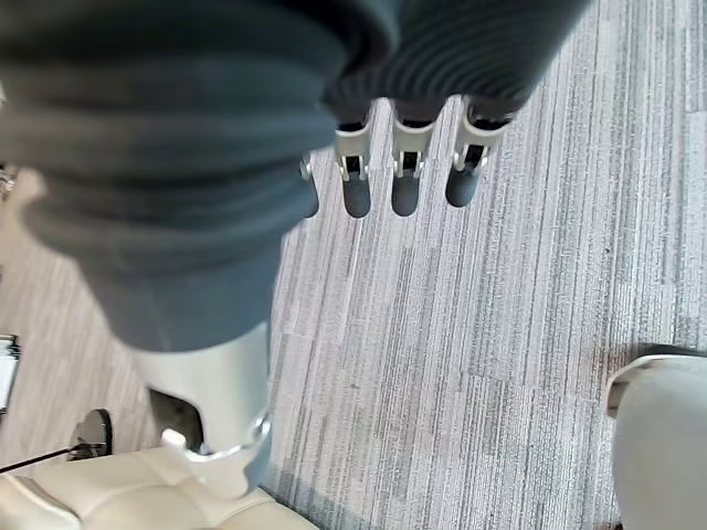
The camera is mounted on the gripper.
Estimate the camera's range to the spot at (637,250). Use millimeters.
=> 531 mm
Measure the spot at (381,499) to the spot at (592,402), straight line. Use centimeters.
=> 41.5 cm
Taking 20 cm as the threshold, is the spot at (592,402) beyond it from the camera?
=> yes
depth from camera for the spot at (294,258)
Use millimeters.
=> 912 mm
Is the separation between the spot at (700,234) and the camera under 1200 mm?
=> yes
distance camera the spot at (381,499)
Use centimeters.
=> 68.4 cm
